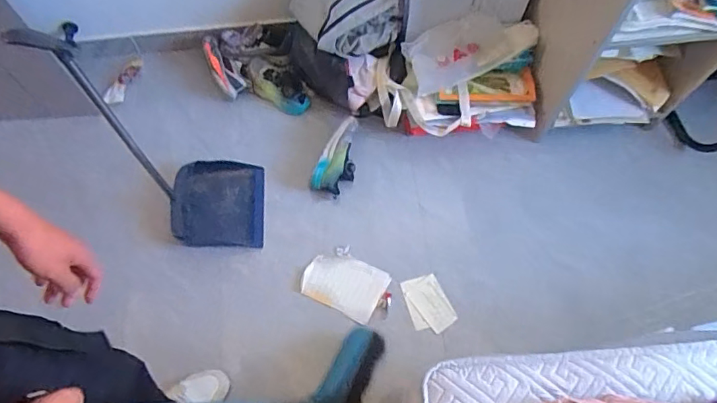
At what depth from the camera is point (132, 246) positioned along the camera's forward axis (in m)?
1.307

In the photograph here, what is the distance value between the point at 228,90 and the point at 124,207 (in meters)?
0.445

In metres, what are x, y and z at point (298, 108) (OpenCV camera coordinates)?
(-0.177, -0.272, 1.461)

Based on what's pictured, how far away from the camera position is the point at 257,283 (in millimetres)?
1287

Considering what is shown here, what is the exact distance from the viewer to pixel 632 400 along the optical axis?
28.77 inches

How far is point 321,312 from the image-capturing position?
125.3 cm

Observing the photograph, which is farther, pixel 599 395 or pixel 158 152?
pixel 158 152

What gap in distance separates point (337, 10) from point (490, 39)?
0.404 meters

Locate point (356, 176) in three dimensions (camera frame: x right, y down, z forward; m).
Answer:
(-0.007, -0.069, 1.377)

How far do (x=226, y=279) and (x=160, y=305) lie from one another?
0.170 metres

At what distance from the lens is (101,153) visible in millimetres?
1407

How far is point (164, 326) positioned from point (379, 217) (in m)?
0.606

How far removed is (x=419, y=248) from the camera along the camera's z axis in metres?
1.319

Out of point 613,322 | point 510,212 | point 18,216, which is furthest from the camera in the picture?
point 510,212

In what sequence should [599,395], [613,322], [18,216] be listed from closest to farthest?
[18,216]
[599,395]
[613,322]

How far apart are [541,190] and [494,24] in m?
0.465

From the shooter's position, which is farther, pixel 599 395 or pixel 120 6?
pixel 120 6

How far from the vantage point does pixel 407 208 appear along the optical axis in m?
1.360

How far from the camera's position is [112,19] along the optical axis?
1456 millimetres

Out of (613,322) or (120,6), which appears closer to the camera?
(613,322)

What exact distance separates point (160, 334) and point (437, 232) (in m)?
0.741

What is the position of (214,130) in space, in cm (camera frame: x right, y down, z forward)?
(-41.9, -20.7, 144.8)

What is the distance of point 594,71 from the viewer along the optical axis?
1.336m
